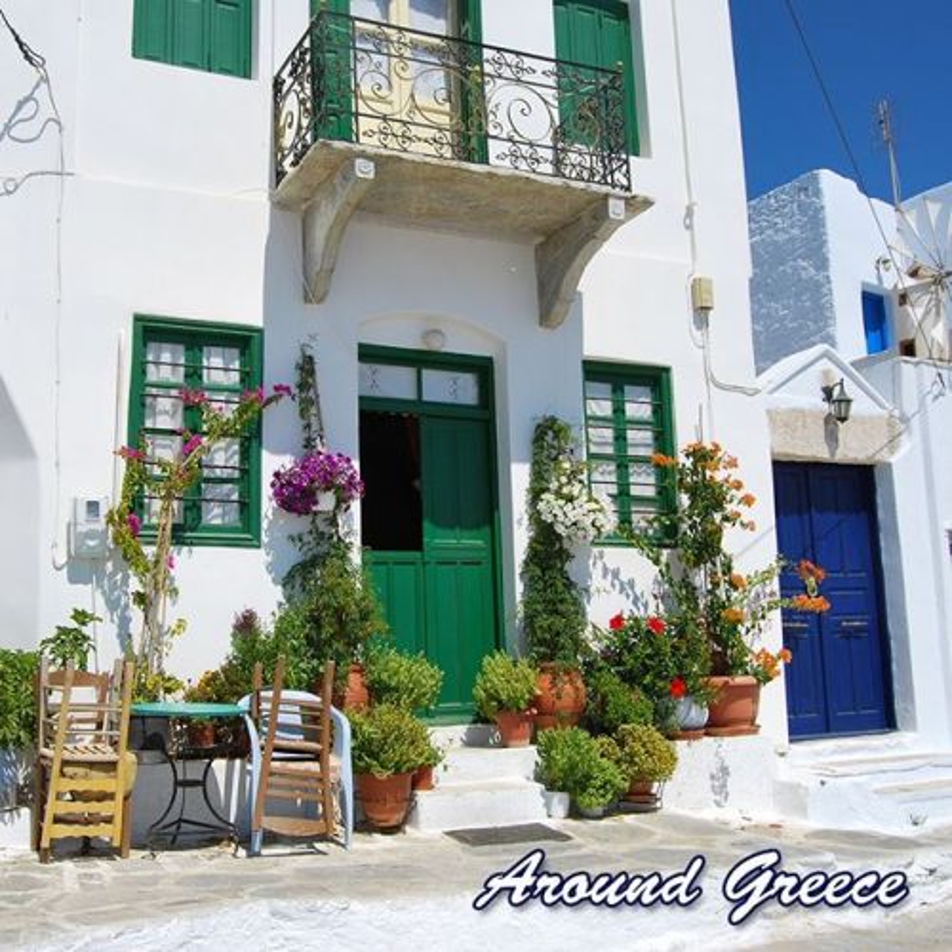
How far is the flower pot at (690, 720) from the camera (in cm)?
920.3
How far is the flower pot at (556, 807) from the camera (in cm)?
843.8
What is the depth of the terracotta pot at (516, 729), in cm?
883.6
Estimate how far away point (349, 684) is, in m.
8.227
